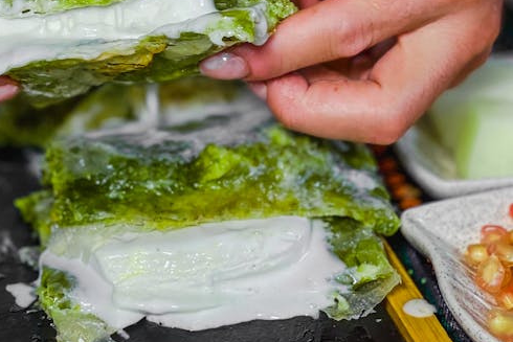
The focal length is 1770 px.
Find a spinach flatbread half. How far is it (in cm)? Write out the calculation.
Position in the image: (206, 227)
Endpoints: (40, 240), (398, 218)
Span in the image = sqrt((398 - 40)**2 + (240 - 218)**2) = 359 px
Actual span ~ 12.9 cm
Depth = focal length * actual span / span in the image = 1770 * 12.9 / 359 = 63.6 cm
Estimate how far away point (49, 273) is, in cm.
63.4
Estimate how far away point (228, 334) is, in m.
0.612
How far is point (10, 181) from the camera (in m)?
0.704
